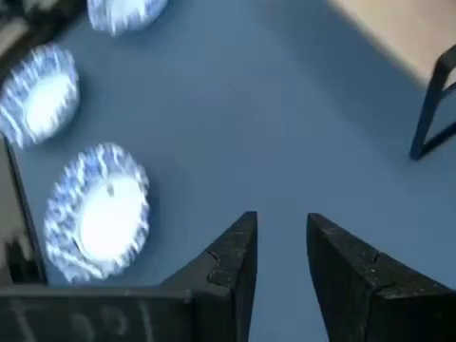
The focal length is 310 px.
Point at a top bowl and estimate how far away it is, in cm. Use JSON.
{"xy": [119, 15], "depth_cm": 55.6}
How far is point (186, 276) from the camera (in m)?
0.061
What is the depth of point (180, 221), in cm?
42.5
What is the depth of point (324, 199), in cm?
36.3
